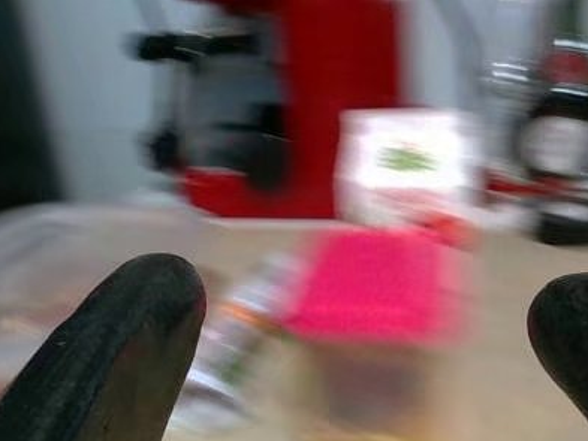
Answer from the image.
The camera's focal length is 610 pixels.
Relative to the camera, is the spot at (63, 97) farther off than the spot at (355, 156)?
Yes.
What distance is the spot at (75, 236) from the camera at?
Roughly 35.8 cm from the viewpoint.
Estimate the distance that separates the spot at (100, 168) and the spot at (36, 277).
Around 53.5 cm, point to point.
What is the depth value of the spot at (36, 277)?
Estimated at 31.1 cm.
